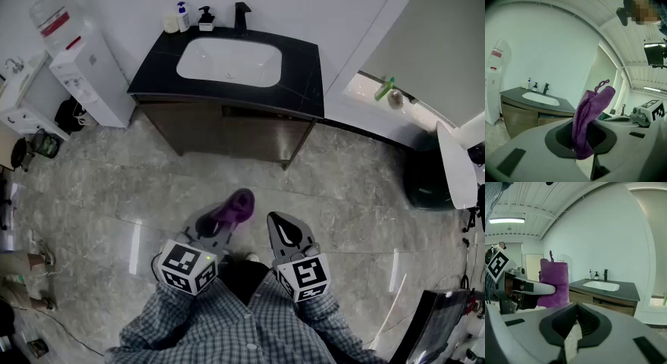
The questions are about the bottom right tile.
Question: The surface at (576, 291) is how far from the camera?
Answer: About 28.7 in.

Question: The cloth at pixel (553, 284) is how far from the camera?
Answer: About 5.8 in.

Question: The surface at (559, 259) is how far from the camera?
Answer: About 56.0 in.

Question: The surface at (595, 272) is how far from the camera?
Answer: About 40.5 in.

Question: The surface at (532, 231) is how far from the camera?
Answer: About 94.5 in.

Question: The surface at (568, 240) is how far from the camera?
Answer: About 56.2 in.

